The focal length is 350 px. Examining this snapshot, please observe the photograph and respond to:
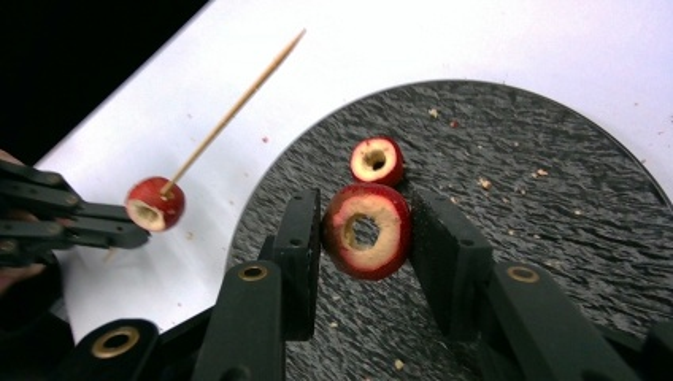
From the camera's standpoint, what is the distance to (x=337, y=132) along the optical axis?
0.22 metres

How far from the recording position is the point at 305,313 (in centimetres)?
7.4

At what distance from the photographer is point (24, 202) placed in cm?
21.1

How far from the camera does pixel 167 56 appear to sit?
1.362ft

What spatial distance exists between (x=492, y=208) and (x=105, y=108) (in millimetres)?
450

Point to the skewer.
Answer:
(240, 103)

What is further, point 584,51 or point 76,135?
point 76,135

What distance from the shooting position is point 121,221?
22.2 centimetres

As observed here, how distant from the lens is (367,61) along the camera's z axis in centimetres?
26.9

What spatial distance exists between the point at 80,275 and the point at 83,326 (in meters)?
0.05

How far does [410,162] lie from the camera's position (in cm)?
19.8

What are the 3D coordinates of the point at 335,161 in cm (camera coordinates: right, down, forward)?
(0.0, -1.8, 21.6)

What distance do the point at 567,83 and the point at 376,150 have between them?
0.380ft

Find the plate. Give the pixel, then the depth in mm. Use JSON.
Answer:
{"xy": [515, 191], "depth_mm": 166}

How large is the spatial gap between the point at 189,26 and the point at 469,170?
1.323 ft

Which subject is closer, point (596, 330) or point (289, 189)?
point (596, 330)

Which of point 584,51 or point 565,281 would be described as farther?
point 584,51

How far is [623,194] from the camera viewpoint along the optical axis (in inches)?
5.56

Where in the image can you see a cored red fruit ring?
(365,230)

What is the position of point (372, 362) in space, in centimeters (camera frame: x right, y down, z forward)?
(1.7, 8.0, 15.9)
